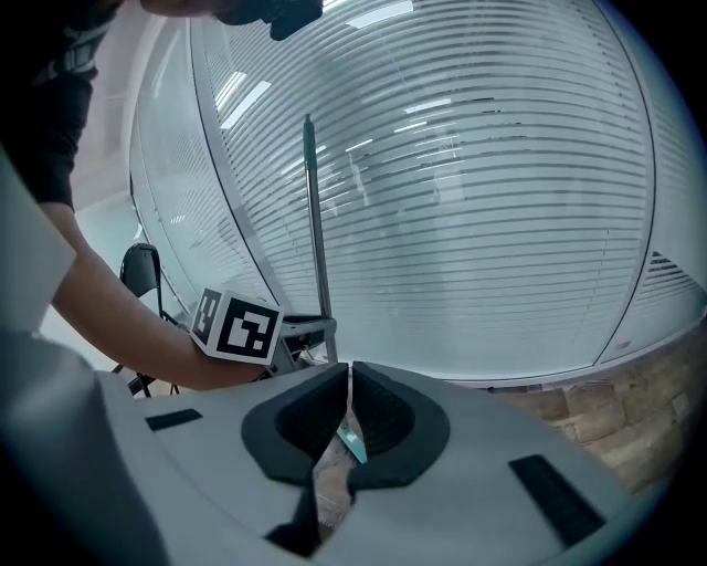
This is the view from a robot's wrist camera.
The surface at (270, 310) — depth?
Close to 16.2 cm.
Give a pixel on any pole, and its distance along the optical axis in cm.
(317, 254), 26.3 cm
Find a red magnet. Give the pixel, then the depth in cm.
I can't find the red magnet in this picture.
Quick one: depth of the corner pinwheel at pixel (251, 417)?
No corner pinwheel in view, so I can't say.
